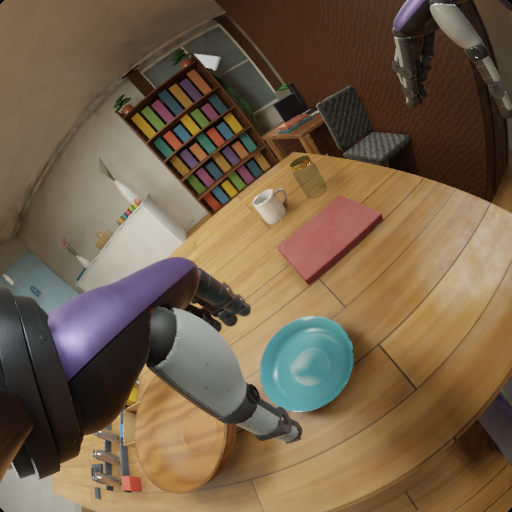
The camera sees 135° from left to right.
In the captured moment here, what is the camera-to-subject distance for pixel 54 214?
2.965 metres

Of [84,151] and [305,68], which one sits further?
[84,151]

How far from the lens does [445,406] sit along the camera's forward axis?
0.568 ft

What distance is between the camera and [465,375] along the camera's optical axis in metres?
0.179

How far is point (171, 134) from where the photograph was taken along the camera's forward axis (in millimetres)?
2743

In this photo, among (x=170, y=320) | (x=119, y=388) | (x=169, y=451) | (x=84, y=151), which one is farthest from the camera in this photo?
(x=84, y=151)

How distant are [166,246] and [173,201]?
0.994 metres

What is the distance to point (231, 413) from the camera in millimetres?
123

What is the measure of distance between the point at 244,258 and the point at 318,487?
67.5 centimetres

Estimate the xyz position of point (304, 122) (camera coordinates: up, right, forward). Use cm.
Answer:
(110.5, 40.1, 152.8)

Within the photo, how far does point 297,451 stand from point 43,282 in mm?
4162

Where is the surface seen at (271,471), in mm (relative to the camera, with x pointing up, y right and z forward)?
(-382, 27, 248)

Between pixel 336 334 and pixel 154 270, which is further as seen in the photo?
pixel 336 334

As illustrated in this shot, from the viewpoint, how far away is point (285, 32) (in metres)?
1.066

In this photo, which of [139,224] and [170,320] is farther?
[139,224]

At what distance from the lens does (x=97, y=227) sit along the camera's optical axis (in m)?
3.448

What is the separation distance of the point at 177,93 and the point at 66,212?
307.3 centimetres

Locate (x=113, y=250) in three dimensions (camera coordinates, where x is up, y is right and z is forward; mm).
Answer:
(89, -2318, 3000)

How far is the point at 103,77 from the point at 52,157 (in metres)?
1.730

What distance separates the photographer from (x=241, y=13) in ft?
3.586

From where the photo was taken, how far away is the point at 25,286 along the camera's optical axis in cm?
194.2

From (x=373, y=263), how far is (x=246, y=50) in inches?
170.17

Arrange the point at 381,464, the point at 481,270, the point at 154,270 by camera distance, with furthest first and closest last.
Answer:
1. the point at 481,270
2. the point at 381,464
3. the point at 154,270
